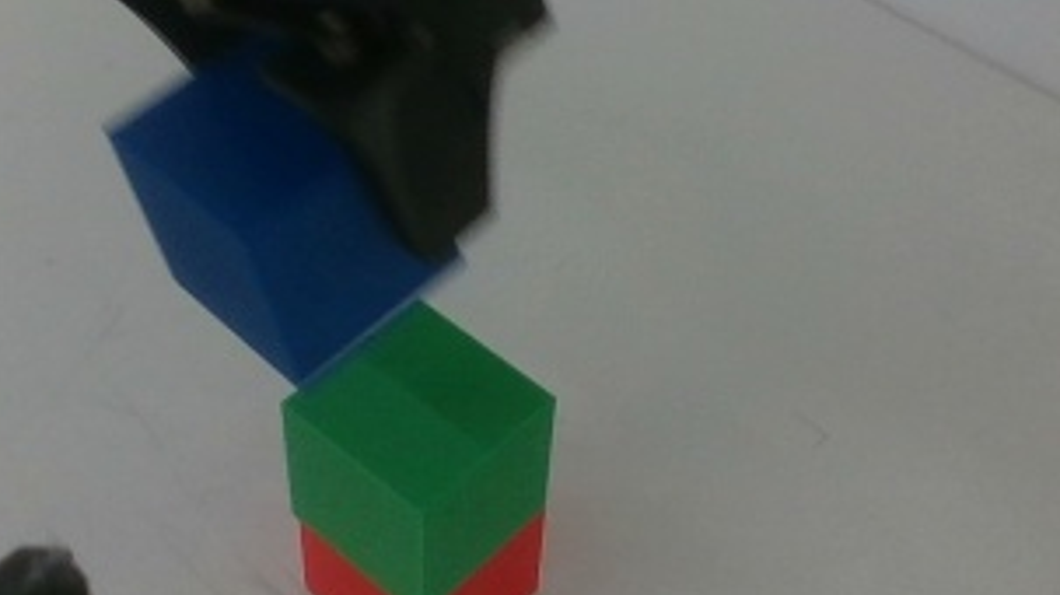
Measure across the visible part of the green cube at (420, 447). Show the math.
Physical size ≈ 7.1 cm
Opposite edges: (328, 540), (506, 362)
Size in the image = √((506 - 328)² + (540 - 362)²) = 252 px
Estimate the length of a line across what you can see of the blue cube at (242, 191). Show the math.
Physical size ≈ 7.0 cm
Opposite edges: (160, 103), (370, 328)
Size in the image = √((370 - 160)² + (328 - 103)²) = 308 px
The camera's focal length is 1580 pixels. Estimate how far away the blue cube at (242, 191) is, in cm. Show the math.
Distance = focal length × physical size / size in the image = 1580 × 7.0 / 308 = 35.9 cm
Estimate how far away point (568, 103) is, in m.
0.637
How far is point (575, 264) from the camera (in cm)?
58.1
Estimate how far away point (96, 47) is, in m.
0.638
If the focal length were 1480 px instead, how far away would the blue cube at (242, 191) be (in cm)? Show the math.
Distance = focal length × physical size / size in the image = 1480 × 7.0 / 308 = 33.6 cm
